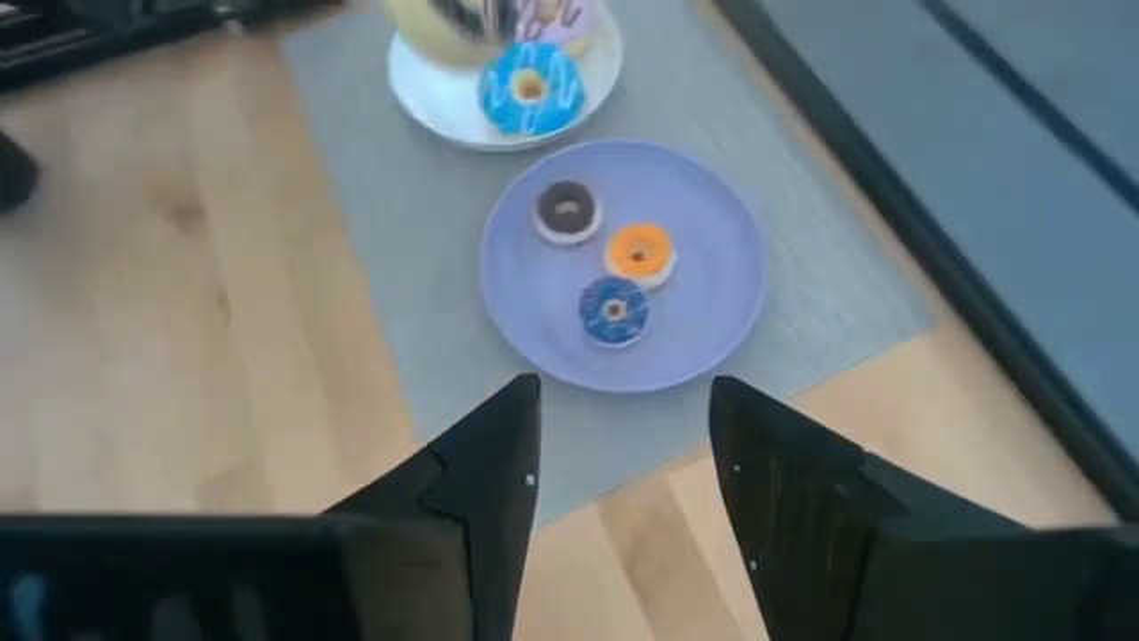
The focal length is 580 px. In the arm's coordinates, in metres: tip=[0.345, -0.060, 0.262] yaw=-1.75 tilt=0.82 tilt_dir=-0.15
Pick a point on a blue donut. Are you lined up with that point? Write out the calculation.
Blue donut: at (529, 82)
Spot straight below the gripper: (601, 549)
Offset right in the image ~ -0.049 m
Offset up in the image ~ 0.336 m
Image right, in the arm's axes = (cos(yaw), sin(yaw)) = (cos(-1.75), sin(-1.75)) = (-0.178, -0.984)
Image up, in the arm's axes = (-sin(yaw), cos(yaw)) = (0.984, -0.178)
Move = offset right * image right + offset up * image up = -0.049 * (-0.178, -0.984) + 0.336 * (0.984, -0.178) = (0.339, -0.012) m
New position = tip + move = (0.345, -0.060) + (0.339, -0.012) = (0.684, -0.072) m
Distance to move = sqrt(0.339**2 + (-0.012)**2) = 0.339 m
Lined up (within 0.02 m)? 0.339 >= 0.02, so no
